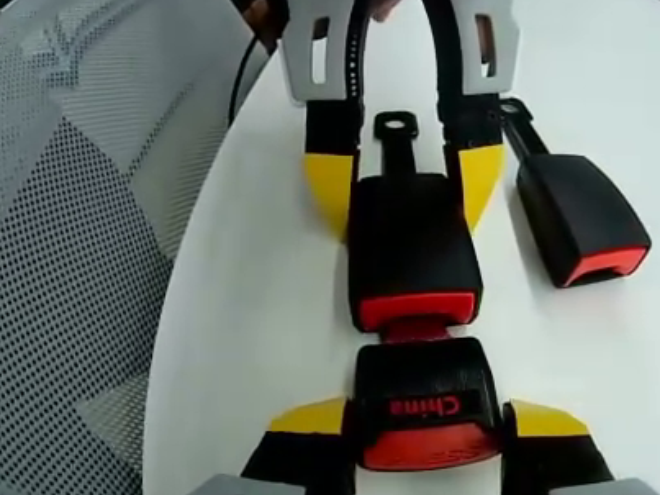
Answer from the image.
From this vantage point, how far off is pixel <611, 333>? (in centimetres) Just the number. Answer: 12.3
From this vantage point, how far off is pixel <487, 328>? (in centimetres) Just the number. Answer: 13.9
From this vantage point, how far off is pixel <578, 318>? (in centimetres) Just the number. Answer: 13.2
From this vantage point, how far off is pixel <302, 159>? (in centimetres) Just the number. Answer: 22.3
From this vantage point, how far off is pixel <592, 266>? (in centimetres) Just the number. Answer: 12.3
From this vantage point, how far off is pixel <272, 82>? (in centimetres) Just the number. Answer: 29.5
